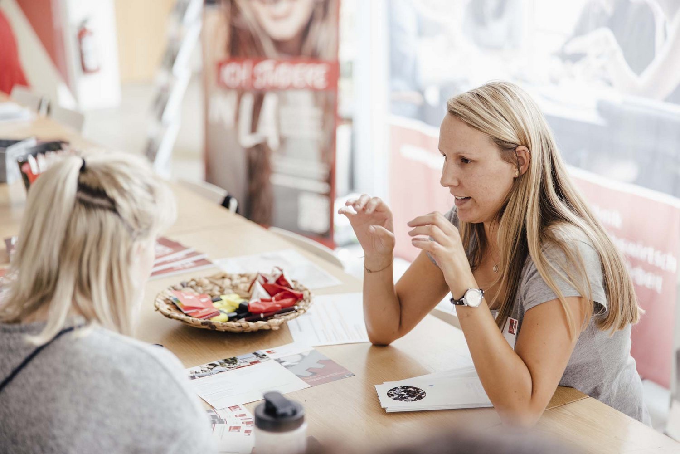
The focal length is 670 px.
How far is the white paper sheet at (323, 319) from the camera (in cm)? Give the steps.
Edges: (287, 324), (363, 317)
True size ≈ 20.5 cm
Size in the image = sqrt((363 - 287)^2 + (324 - 317)^2) = 76 px
Distance = focal length * true size / size in the image = 670 * 20.5 / 76 = 180.7 cm
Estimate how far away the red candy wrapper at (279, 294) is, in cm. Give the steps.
Edges: (250, 293), (303, 293)
True size ≈ 14.0 cm
Size in the image = 303 - 250 = 53 px
Distance = focal length * true size / size in the image = 670 * 14.0 / 53 = 177.0 cm
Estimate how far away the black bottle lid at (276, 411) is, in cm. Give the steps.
Edges: (254, 412), (304, 412)
True size ≈ 7.7 cm
Size in the image = 304 - 254 = 50 px
Distance = focal length * true size / size in the image = 670 * 7.7 / 50 = 103.2 cm
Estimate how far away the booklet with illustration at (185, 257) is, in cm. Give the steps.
Edges: (151, 273), (212, 264)
True size ≈ 20.2 cm
Size in the image = sqrt((212 - 151)^2 + (273 - 264)^2) = 62 px
Distance = focal length * true size / size in the image = 670 * 20.2 / 62 = 218.3 cm
